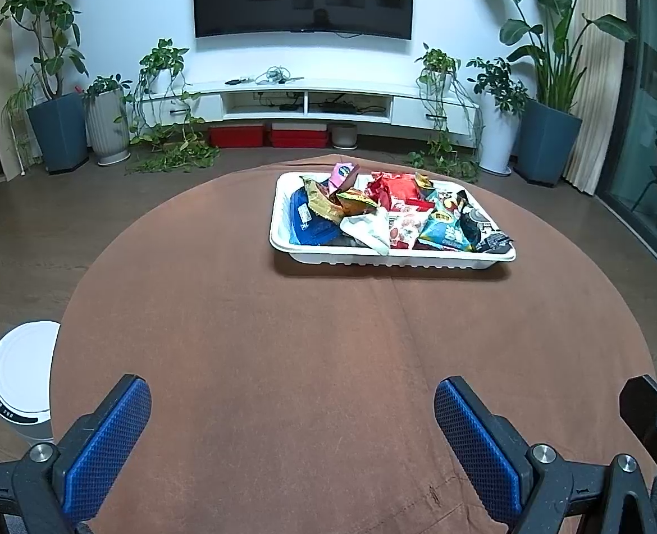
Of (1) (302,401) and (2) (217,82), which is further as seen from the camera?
(2) (217,82)

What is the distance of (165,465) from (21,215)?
213.2 cm

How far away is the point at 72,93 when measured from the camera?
161.5cm

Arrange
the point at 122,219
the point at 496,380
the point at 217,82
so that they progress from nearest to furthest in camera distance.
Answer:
1. the point at 496,380
2. the point at 122,219
3. the point at 217,82

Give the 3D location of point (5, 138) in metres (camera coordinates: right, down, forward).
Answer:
(-2.435, -1.048, 1.687)

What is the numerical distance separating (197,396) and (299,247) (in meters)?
0.19

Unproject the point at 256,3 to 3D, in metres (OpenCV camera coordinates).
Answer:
(-0.388, -1.629, 1.675)

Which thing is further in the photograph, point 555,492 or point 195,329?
point 195,329

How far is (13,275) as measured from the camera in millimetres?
1058

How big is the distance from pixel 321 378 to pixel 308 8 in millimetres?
2221

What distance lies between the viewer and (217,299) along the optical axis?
0.34 meters

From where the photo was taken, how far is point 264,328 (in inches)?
12.48

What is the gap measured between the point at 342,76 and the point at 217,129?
872 mm

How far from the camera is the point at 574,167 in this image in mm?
2085

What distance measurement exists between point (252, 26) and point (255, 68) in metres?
0.29

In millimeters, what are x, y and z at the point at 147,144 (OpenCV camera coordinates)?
(-1185, -843, 2024)

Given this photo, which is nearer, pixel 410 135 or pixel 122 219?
pixel 122 219

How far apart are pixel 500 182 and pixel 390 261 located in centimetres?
197.5

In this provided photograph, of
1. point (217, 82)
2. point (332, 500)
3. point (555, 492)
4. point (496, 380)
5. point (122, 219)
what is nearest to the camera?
point (555, 492)

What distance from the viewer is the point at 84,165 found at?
1959 mm

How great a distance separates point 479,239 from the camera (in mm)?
397

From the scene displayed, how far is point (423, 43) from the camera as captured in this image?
1868 mm

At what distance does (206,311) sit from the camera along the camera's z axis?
32.7 centimetres
